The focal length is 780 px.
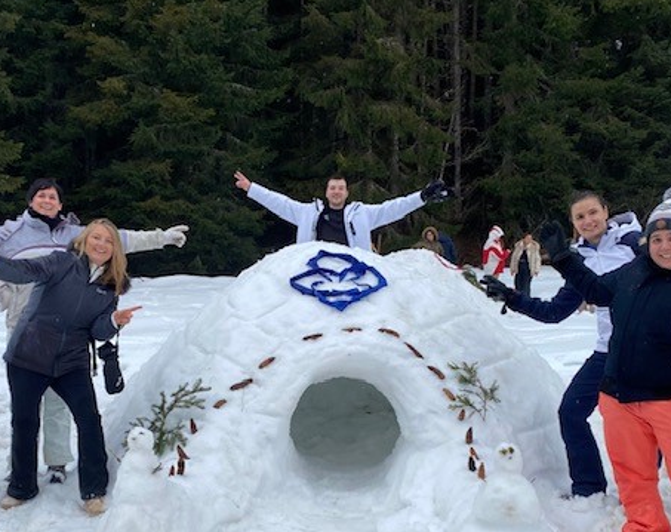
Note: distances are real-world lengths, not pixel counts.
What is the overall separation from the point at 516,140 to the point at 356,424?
14.4 meters

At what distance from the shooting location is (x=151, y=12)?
15140 millimetres

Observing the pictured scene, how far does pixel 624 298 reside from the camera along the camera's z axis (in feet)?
11.8

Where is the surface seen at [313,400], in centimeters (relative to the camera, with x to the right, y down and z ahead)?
(-16, 97, 562)

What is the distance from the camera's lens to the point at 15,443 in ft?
13.3

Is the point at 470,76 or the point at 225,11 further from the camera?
the point at 470,76

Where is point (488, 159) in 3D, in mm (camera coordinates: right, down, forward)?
(3848, -2697, 19916)

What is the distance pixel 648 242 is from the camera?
11.5 ft

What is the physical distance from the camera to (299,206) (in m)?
5.83

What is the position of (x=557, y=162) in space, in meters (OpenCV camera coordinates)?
(4.98, -2.33, 17.75)

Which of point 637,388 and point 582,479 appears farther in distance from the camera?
point 582,479

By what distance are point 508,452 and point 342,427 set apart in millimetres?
2238

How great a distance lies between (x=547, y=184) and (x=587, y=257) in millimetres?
13859

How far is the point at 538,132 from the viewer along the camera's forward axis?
1738cm

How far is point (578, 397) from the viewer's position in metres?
4.20

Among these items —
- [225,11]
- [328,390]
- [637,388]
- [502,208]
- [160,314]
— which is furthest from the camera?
[502,208]

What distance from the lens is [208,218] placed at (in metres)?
15.3

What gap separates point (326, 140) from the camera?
17.8 m

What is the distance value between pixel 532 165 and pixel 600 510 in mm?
14710

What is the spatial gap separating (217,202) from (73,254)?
1149cm

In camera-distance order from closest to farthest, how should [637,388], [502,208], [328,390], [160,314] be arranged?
1. [637,388]
2. [328,390]
3. [160,314]
4. [502,208]

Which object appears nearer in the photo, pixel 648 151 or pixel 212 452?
pixel 212 452

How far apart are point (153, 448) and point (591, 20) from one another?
17.5 metres
